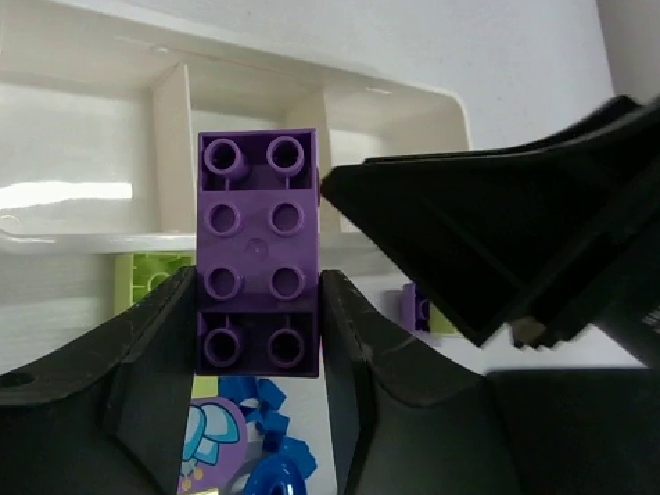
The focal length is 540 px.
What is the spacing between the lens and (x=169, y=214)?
248 millimetres

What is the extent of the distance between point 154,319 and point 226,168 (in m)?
0.056

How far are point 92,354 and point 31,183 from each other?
0.565 feet

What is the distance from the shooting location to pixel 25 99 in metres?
0.227

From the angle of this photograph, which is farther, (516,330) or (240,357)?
(516,330)

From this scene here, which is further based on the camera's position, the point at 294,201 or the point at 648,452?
the point at 294,201

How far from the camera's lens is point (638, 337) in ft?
0.638

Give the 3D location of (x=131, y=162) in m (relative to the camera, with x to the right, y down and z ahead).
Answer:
(-0.097, -0.041, 0.257)

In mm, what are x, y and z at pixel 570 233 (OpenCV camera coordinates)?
(73, -4, 171)

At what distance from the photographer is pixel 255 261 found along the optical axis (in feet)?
0.449

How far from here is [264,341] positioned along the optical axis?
13.8cm

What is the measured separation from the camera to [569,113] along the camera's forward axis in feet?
1.972

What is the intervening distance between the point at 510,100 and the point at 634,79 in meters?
0.311

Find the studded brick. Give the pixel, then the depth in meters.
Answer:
(258, 253), 0.137 meters

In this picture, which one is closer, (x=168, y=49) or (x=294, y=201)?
(x=294, y=201)

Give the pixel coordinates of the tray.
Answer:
[65,235]

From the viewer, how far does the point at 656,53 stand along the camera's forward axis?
701mm

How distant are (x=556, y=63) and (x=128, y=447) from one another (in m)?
0.635

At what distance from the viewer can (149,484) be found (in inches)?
3.42
